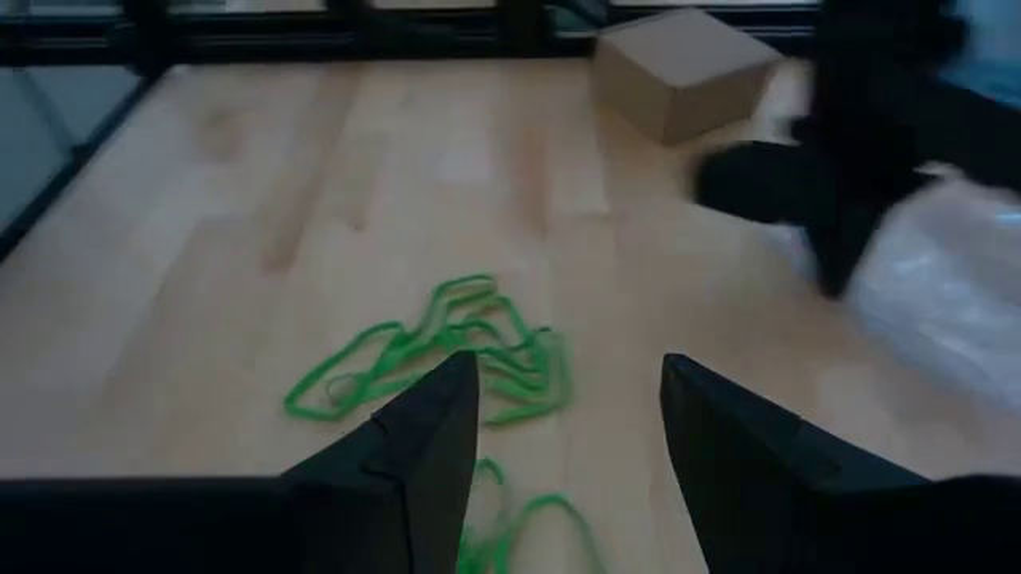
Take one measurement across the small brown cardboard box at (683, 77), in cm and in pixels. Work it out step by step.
Real size ≈ 14.2 cm
Opposite edges: (600, 35), (751, 112)
Size in the image = √((751 − 600)² + (112 − 35)²) = 169 px
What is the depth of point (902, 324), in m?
0.305
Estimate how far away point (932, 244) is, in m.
0.345
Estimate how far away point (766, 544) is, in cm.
6.5
